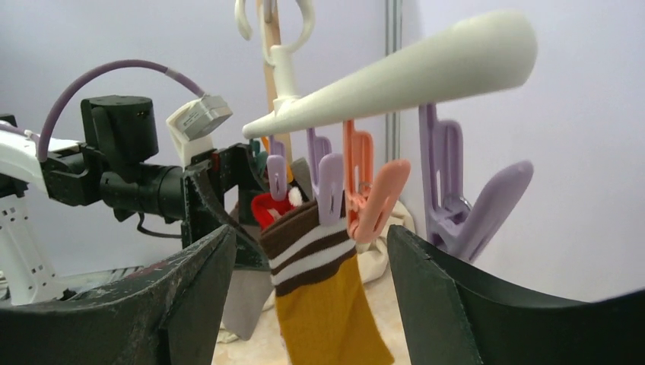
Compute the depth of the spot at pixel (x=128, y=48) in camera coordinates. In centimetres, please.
73.6
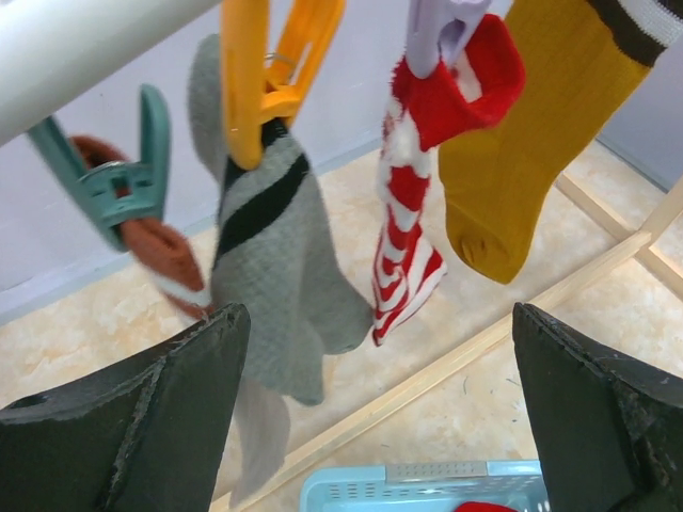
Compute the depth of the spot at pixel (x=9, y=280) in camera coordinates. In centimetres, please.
54.5
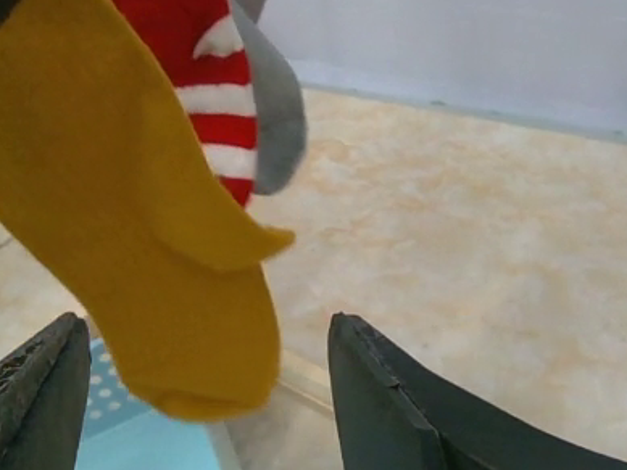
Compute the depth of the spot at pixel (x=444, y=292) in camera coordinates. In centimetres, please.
52.7
